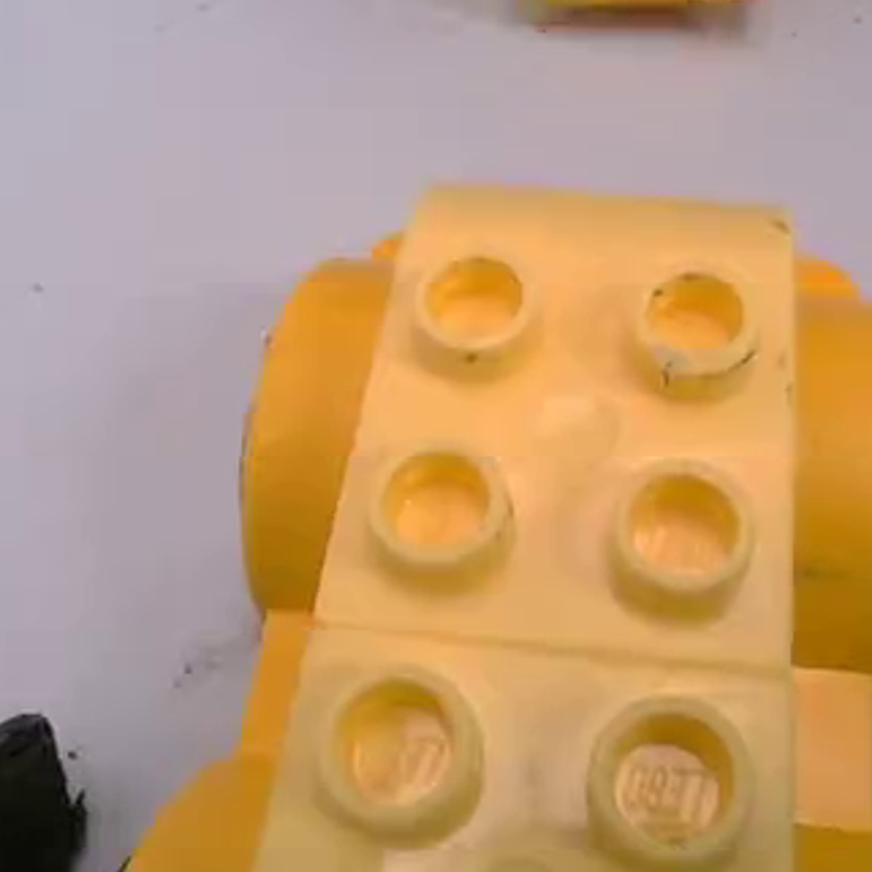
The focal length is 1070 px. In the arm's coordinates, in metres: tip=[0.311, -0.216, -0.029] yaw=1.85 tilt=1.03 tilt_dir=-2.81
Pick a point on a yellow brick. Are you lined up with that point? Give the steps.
Yellow brick: at (574, 457)
Going straight down, the gripper lands at: (574, 764)
Gap right in the picture ≈ 0.003 m
Gap up in the picture ≈ 0.013 m
Picture right, in the arm's axes = (cos(yaw), sin(yaw)) = (cos(1.85), sin(1.85)) = (-0.276, 0.961)
Picture up, in the arm's axes = (-sin(yaw), cos(yaw)) = (-0.961, -0.276)
Move = gap right · picture right + gap up · picture up = 0.003 · (-0.276, 0.961) + 0.013 · (-0.961, -0.276) = (-0.013, -0.001) m
Target = tip + move = (0.311, -0.216) + (-0.013, -0.001) = (0.298, -0.217) m
Distance to move = √((-0.013)² + (-0.001)²) = 0.013 m
Lined up (within 0.02 m)? 0.013 < 0.02, so yes
